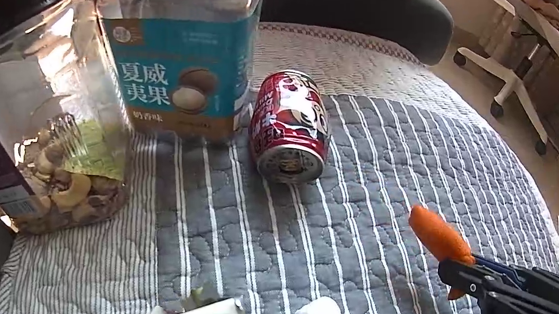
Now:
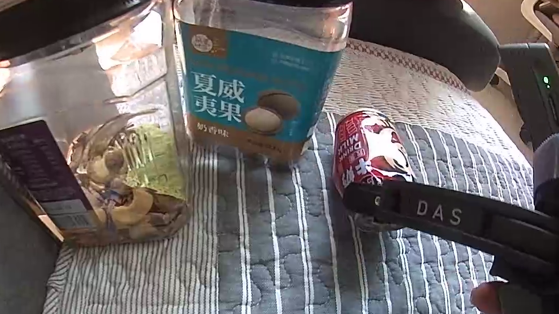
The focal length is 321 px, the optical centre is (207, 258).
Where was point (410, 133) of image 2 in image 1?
[353, 104]
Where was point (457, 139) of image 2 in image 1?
[407, 105]
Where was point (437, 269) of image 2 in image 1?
[391, 230]
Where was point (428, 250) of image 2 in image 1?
[380, 212]
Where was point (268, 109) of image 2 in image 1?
[190, 87]
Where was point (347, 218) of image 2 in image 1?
[284, 185]
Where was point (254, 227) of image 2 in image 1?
[191, 202]
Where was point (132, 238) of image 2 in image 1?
[76, 221]
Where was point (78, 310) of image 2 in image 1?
[29, 292]
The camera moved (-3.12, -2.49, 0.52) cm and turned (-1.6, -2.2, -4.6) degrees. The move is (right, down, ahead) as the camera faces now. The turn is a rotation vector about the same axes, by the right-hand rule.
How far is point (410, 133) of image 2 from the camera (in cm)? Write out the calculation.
Same point in image 1: (353, 104)
Lens distortion: too large to triangulate
Estimated depth ≈ 24.9 cm
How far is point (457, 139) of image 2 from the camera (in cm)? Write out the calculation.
Same point in image 1: (407, 105)
Lens distortion: too large to triangulate
Estimated depth ≈ 24.9 cm
